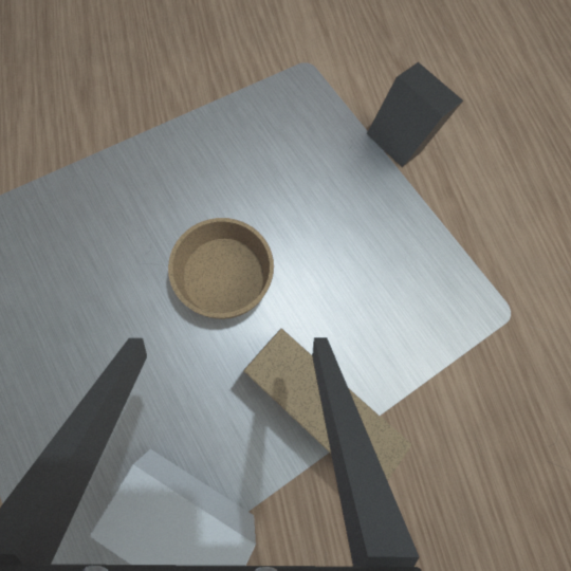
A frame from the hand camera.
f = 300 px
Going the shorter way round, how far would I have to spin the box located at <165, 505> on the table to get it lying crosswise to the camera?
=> ~28 deg
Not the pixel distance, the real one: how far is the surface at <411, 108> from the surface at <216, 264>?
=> ~22.6 cm
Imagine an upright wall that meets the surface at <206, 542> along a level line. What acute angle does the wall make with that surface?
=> ~90 deg
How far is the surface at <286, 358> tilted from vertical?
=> ~90 deg
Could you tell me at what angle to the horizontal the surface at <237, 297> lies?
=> ~0 deg
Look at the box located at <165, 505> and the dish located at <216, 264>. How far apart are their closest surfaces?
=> ~11.0 cm
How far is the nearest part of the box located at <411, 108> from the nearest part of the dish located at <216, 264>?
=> ~17.7 cm
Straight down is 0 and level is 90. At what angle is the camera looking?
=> ~17 deg
